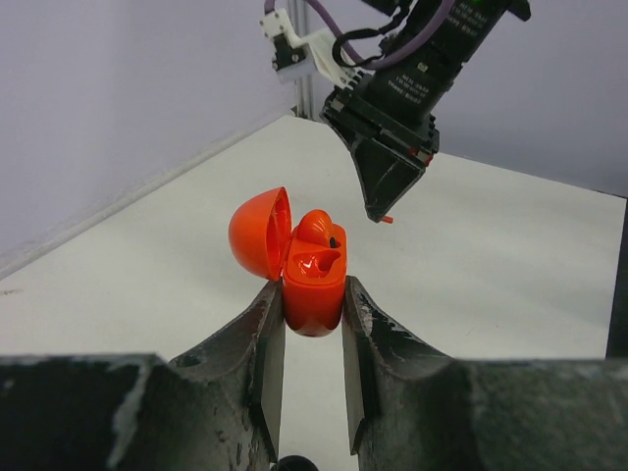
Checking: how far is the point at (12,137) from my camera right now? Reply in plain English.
The point at (12,137) sits about 49 centimetres away.
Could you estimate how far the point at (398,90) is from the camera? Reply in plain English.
The depth is 29 centimetres.
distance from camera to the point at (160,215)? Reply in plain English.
About 63 centimetres.
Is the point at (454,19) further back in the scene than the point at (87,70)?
no
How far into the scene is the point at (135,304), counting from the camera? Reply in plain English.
I'd estimate 48 centimetres.
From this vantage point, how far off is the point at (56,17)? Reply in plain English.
Its depth is about 49 centimetres.
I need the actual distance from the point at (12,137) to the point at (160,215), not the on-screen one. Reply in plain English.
approx 21 centimetres
